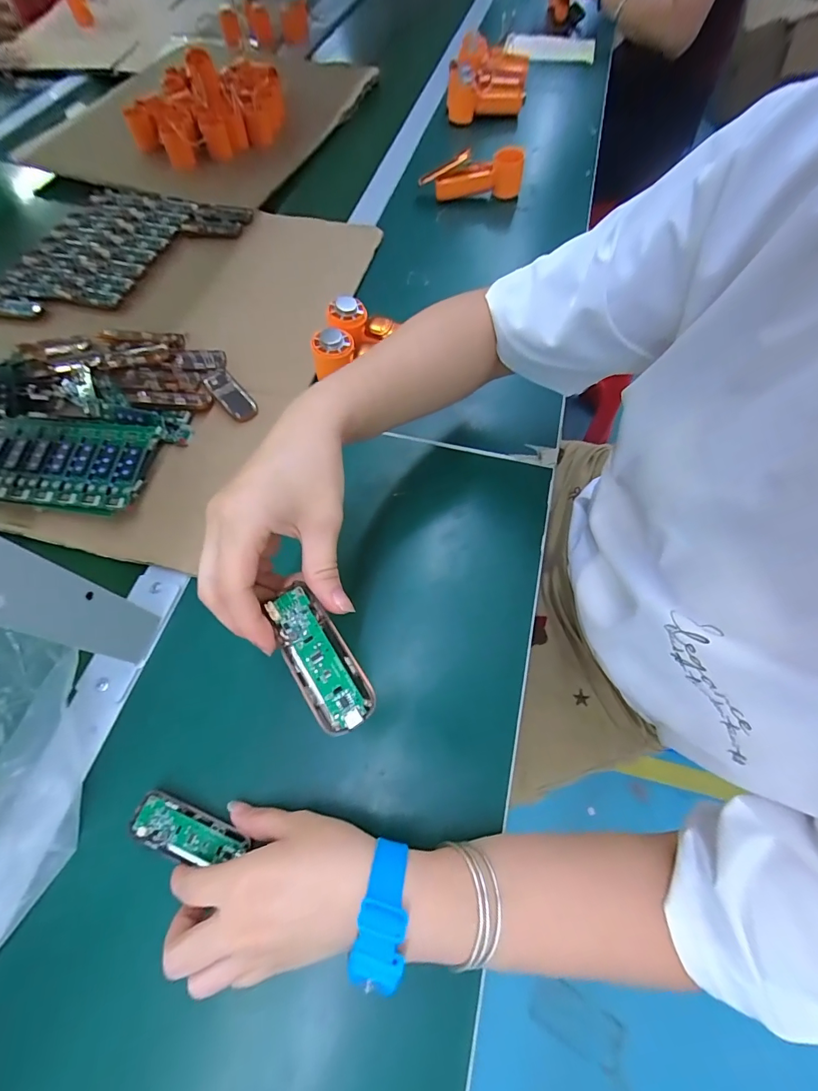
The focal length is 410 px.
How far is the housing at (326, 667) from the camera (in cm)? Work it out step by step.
Edges: (278, 594), (358, 727)
Actual size ≈ 8.2 cm
Apparent size = √((358 − 278)² + (727 − 594)²) = 155 px
Depth = focal length × actual size / apparent size = 410 × 8.2 / 155 = 21.7 cm
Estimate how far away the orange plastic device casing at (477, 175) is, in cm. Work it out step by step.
Edges: (418, 181), (522, 177)
Actual size ≈ 15.8 cm
Apparent size = √((522 − 418)² + (181 − 177)²) = 104 px
Depth = focal length × actual size / apparent size = 410 × 15.8 / 104 = 62.3 cm
